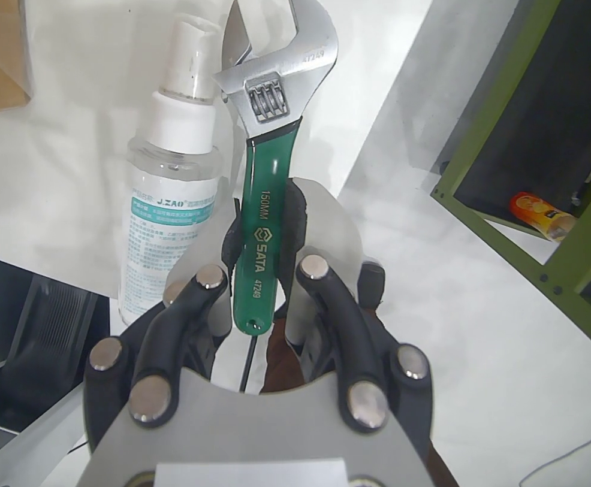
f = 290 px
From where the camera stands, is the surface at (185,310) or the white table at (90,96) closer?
the surface at (185,310)

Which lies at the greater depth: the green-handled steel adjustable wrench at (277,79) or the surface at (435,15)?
the surface at (435,15)

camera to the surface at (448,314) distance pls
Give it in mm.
1055 millimeters

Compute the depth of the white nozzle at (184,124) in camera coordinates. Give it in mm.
102 millimeters

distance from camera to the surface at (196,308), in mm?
78 millimeters

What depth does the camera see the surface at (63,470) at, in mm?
1588 millimeters

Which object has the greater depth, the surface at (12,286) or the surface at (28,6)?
the surface at (12,286)

